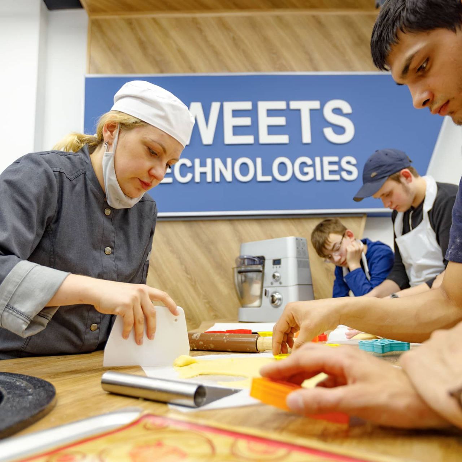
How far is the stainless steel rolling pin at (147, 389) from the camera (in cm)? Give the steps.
Opposite edges: (100, 381), (206, 397)
Real size across the line of sight ≈ 12.7 cm
Size in pixels = √((206 − 100)² + (397 − 381)²) = 107 px
Focal length ≈ 410 px
Depth = focal length × real size / size in pixels = 410 × 12.7 / 107 = 48.7 cm
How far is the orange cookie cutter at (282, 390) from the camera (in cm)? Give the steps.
Opposite edges: (249, 391), (348, 418)
Real size across the line of sight ≈ 11.1 cm
Size in pixels = √((348 − 249)² + (418 − 391)²) = 103 px
Depth = focal length × real size / size in pixels = 410 × 11.1 / 103 = 44.2 cm
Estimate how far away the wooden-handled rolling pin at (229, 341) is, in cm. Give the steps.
Opposite edges: (189, 341), (271, 344)
Real size across the line of sight ≈ 19.4 cm
Size in pixels = √((271 − 189)² + (344 − 341)²) = 82 px
Depth = focal length × real size / size in pixels = 410 × 19.4 / 82 = 97.0 cm
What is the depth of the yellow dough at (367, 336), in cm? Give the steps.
Opposite edges: (351, 338), (379, 337)
Real size across the line of sight ≈ 8.2 cm
Size in pixels = √((379 − 351)² + (338 − 337)²) = 28 px
Depth = focal length × real size / size in pixels = 410 × 8.2 / 28 = 120.1 cm
